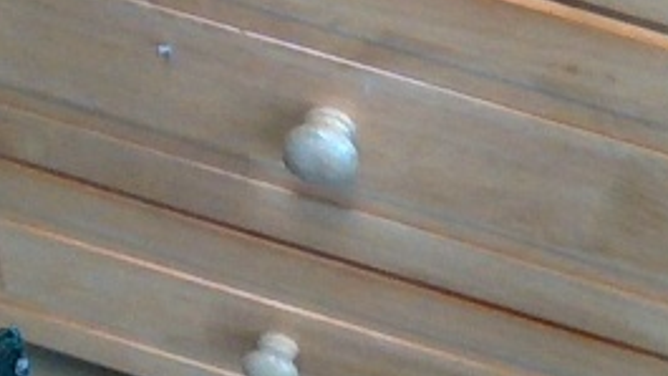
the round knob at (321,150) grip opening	22 millimeters
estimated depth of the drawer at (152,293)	451 millimeters
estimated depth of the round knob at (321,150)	326 millimeters
